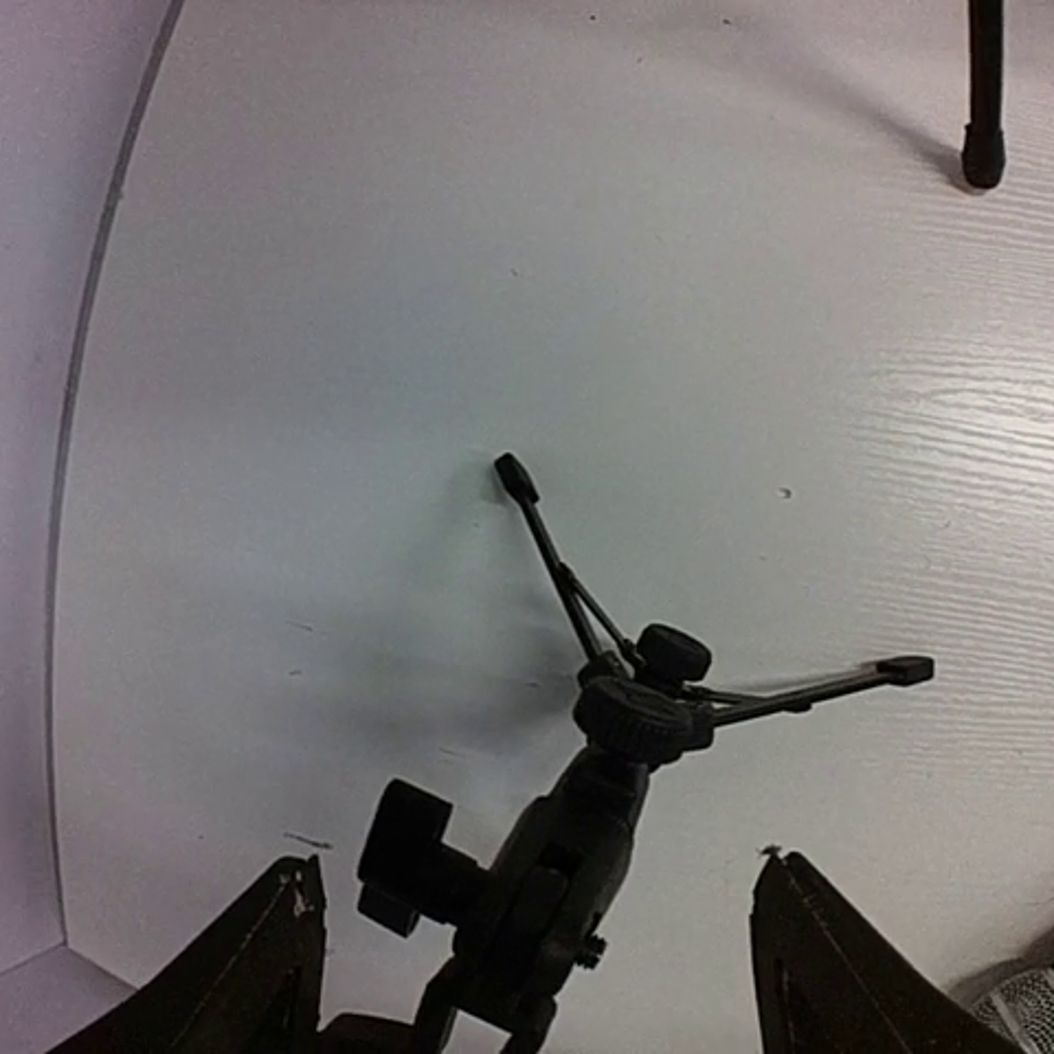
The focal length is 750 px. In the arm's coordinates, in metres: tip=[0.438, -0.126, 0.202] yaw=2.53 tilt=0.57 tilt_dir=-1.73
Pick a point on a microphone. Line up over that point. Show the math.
Microphone: at (1048, 1008)
Going straight down, the gripper lands at: (550, 884)
Error right in the picture ≈ 0.157 m
Error up in the picture ≈ -0.134 m
Picture right, in the arm's axes = (cos(yaw), sin(yaw)) = (cos(2.53), sin(2.53)) = (-0.819, 0.574)
Picture up, in the arm's axes = (-sin(yaw), cos(yaw)) = (-0.574, -0.819)
Move = error right × picture right + error up × picture up = 0.157 × (-0.819, 0.574) + (-0.134) × (-0.574, -0.819) = (-0.052, 0.200) m
New position = tip + move = (0.438, -0.126) + (-0.052, 0.200) = (0.386, 0.074) m
Distance to move = √((-0.052)² + 0.200²) = 0.207 m
Already lined up (within 0.02 m)? 0.207 ≥ 0.02, so no
